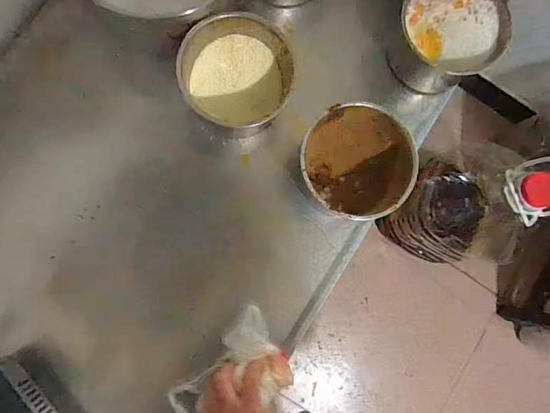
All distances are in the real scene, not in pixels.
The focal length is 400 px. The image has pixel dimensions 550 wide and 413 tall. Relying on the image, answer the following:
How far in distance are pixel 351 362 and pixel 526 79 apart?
0.981m

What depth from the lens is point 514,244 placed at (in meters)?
1.260

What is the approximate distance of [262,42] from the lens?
0.569 m

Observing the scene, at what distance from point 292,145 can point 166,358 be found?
37.7 cm

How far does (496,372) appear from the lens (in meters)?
1.263

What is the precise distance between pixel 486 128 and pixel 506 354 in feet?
2.367

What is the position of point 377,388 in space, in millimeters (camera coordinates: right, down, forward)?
(310, 553, 1228)

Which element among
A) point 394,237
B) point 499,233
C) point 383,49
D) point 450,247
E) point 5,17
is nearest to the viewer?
point 5,17

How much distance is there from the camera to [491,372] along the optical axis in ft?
4.139

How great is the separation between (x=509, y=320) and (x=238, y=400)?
115.7 centimetres

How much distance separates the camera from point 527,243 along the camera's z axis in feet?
4.076

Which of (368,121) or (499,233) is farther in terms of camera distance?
(499,233)

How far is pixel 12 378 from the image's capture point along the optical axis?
48.6 centimetres

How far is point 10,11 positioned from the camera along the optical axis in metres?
0.508

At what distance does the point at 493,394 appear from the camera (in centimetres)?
121.6

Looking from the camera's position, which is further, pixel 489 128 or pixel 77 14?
pixel 489 128

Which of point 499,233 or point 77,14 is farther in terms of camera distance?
point 499,233

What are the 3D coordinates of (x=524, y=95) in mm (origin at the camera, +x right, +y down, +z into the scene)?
(737, -327, 1216)

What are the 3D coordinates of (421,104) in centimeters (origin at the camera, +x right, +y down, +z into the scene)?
(23.1, -16.1, 64.3)

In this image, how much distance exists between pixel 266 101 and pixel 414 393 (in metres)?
1.057

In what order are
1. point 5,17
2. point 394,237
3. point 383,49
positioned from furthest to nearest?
1. point 394,237
2. point 383,49
3. point 5,17

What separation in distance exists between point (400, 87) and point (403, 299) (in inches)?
31.86

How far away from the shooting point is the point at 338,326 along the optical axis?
1.230 meters
